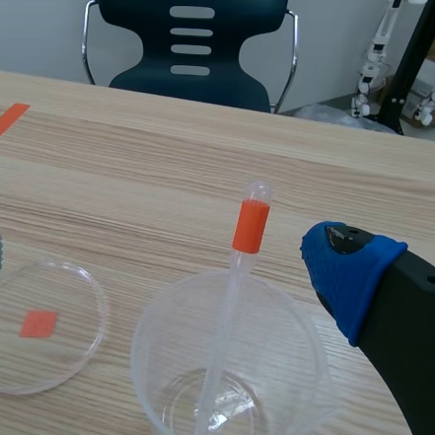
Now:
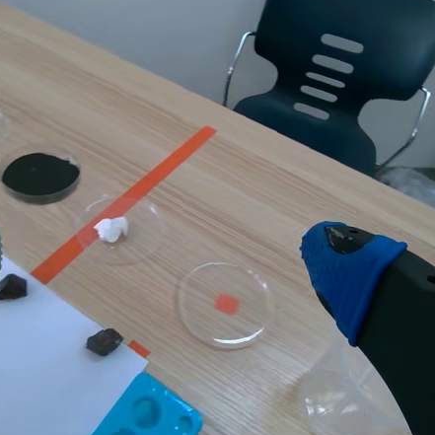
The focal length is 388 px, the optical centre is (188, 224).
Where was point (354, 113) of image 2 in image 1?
[234, 60]
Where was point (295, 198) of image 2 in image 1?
[135, 156]
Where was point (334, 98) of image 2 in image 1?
[208, 49]
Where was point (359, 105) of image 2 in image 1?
[236, 49]
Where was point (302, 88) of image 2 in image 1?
[172, 48]
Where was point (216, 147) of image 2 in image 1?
[28, 124]
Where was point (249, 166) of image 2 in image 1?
[72, 135]
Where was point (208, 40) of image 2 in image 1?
[55, 24]
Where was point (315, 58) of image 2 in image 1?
[172, 11]
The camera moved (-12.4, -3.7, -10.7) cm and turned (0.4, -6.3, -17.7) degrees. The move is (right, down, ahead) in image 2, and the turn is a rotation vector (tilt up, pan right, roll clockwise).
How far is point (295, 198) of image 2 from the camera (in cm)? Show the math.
In image 1: (135, 156)
Lens distortion: small
Corrected for the turn = (135, 156) rotated by (-0.4, 6.3, 17.7) degrees = (200, 153)
Shift in x = 200 - 295 = -95 px
Pixels from centre = 200 - 188 = 12 px
Depth = (focal length · move right - pixels from centre · move ahead) / shift = (388 · (-12.4) - 12 · (-10.7)) / (-95) = (-4811.2 - (-128.4)) / (-95) = -4682.8 / (-95) = 49.3 cm
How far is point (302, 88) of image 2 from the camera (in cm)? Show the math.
In image 1: (172, 48)
Lens distortion: small
Corrected for the turn = (172, 48) rotated by (-0.4, 6.3, 17.7) degrees = (268, 60)
Shift in x = 268 - 302 = -34 px
Pixels from centre = 268 - 188 = 80 px
Depth = (focal length · move right - pixels from centre · move ahead) / shift = (388 · (-12.4) - 80 · (-10.7)) / (-34) = (-4811.2 - (-856)) / (-34) = -3955.2 / (-34) = 116.3 cm
